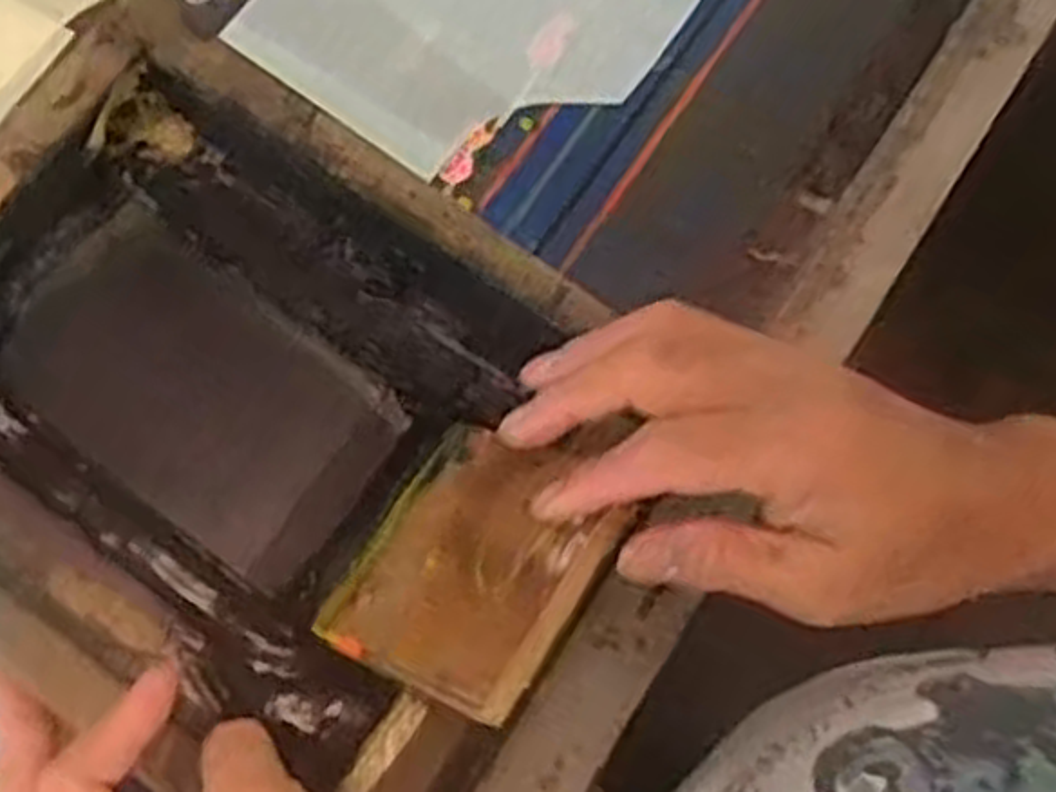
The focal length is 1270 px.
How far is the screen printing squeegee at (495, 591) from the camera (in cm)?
45.8
